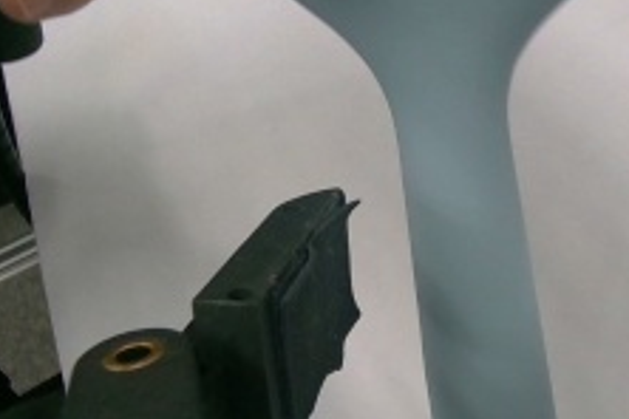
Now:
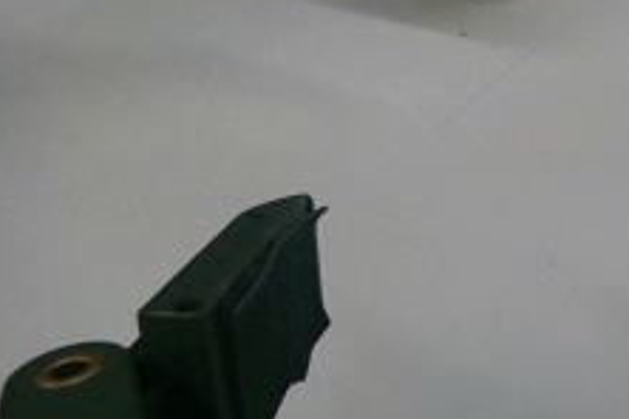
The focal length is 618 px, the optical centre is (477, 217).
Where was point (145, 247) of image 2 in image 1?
out of view
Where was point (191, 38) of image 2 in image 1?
[584, 136]
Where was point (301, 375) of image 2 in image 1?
on the gripper
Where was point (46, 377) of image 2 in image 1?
on the gripper
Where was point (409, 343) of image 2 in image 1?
out of view
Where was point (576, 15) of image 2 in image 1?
out of view
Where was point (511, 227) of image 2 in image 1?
out of view
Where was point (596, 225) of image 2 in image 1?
out of view
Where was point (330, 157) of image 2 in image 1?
out of view
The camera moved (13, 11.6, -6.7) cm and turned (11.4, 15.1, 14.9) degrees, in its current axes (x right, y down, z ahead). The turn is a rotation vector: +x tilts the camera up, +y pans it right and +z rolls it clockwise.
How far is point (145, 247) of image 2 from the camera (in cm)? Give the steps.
In image 1: out of view, so can't triangulate
Depth ≈ 20.9 cm
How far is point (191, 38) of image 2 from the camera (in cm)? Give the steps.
In image 1: (584, 136)
Lens distortion: small
With the camera's turn undone = (584, 136) rotated by (-11.4, -15.1, -14.9) degrees = (413, 256)
Parallax in x = 413 - 191 = 222 px
Pixels from centre = 413 - 477 = -64 px
Depth = (focal length · move right - pixels from centre · move ahead) / parallax = (618 · 13 - (-64) · (-6.7)) / 222 = (8034 - 428.8) / 222 = 7605.2 / 222 = 34.3 cm
